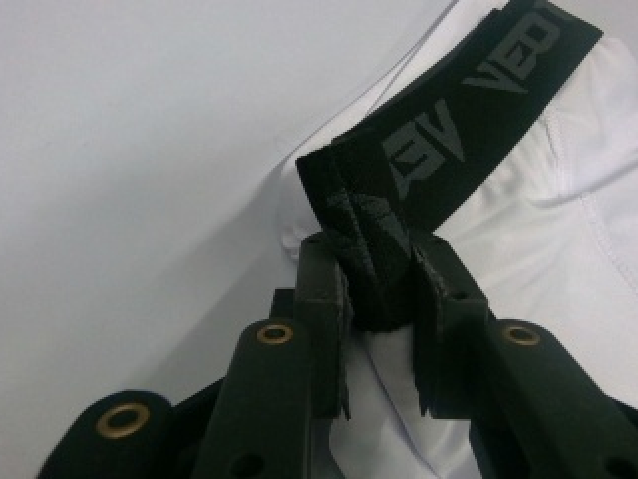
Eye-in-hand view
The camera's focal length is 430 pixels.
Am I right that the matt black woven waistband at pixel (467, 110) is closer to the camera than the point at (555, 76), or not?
Yes
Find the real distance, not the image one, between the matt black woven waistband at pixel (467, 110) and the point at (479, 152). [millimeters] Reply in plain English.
The estimated distance from the point at (479, 152) to the matt black woven waistband at pixel (467, 110) is 19 millimeters.
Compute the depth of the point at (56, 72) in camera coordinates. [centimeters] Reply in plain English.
The camera sees the point at (56, 72) at a depth of 14 centimeters.
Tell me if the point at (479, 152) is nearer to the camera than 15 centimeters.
Yes
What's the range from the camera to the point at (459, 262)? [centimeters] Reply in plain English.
Relative to the camera, the point at (459, 262) sits at a depth of 8 centimeters.
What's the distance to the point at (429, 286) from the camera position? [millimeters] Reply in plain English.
The z-distance from the camera to the point at (429, 286) is 78 millimeters.
